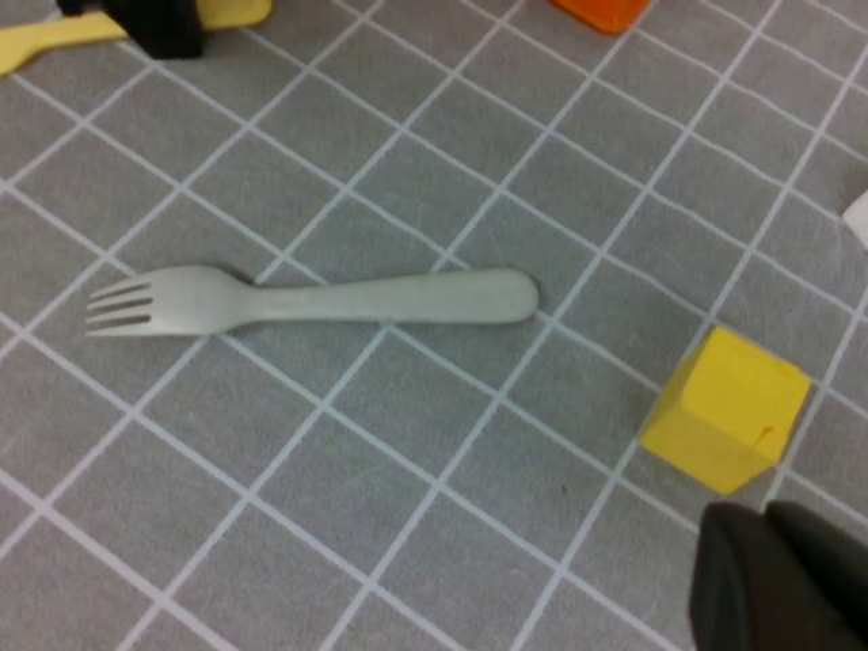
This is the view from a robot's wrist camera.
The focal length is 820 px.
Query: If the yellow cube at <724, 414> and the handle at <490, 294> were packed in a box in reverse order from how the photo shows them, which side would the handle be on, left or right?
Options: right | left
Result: right
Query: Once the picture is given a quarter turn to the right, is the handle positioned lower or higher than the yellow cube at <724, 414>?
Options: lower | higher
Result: higher
